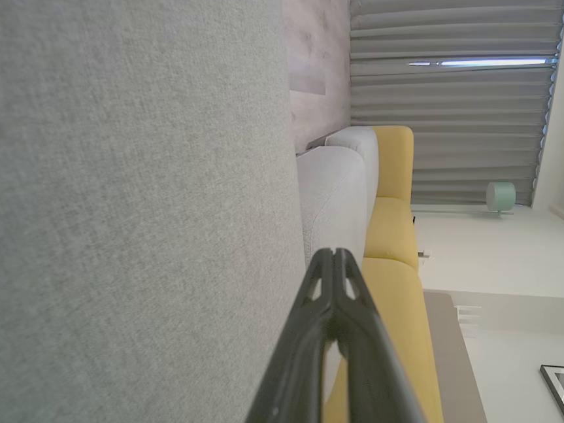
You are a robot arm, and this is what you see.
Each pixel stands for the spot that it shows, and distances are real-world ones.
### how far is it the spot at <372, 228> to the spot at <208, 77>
1.98 m

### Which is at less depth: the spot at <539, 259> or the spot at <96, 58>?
the spot at <96, 58>

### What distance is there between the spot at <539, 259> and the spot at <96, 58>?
2.82 m

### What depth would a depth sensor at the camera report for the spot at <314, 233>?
0.65 m

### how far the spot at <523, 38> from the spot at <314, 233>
3.60 m

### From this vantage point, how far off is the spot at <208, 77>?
0.19 m

